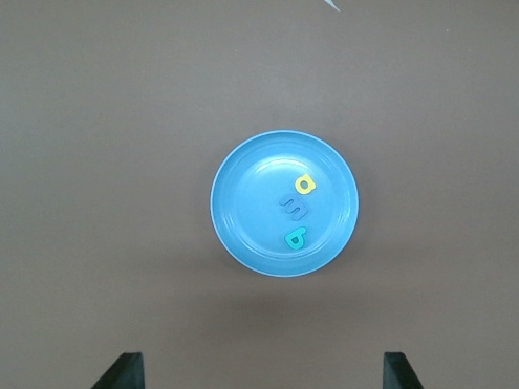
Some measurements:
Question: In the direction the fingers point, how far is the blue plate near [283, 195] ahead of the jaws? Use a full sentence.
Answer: In the pointing direction, the distance still to close between the jaws and the blue plate near [283, 195] is 0.399 metres.

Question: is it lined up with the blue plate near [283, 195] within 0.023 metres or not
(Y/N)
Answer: N.

